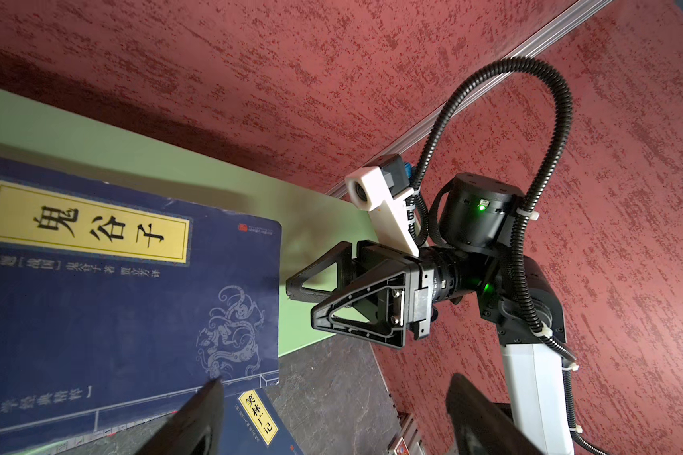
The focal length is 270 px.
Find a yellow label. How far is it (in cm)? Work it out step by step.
Location: (29, 216)
Edge pixels: (80, 251), (88, 199)
Size in pixels = sqrt((88 - 80)**2 + (251 - 199)**2) = 53 px
Physical size ~ 3.0 cm
Depth = focal length * physical size / size in pixels = 270 * 3.0 / 53 = 15.3 cm
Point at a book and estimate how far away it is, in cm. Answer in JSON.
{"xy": [117, 287], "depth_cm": 16.0}
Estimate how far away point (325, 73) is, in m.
0.495
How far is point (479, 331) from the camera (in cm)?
74.6
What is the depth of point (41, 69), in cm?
32.7
